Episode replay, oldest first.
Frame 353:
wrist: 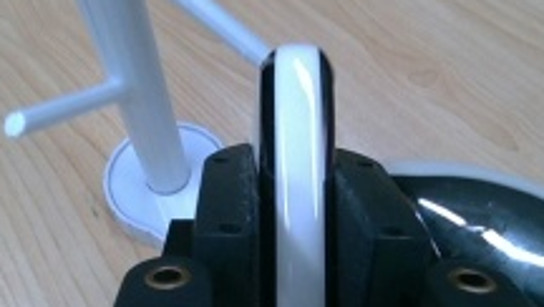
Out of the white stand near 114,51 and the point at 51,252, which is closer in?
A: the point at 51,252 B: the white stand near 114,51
B
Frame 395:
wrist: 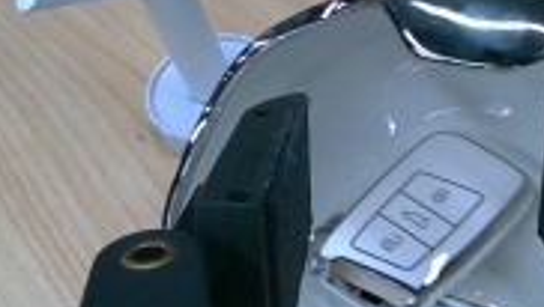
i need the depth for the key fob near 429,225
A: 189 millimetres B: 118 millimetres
A
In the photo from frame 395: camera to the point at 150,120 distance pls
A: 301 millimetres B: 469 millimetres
A
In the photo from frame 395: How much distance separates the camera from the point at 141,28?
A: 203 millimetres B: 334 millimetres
B
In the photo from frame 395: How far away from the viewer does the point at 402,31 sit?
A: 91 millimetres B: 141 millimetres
B
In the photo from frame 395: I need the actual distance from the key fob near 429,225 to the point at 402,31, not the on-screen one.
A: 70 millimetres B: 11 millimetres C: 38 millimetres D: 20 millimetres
A
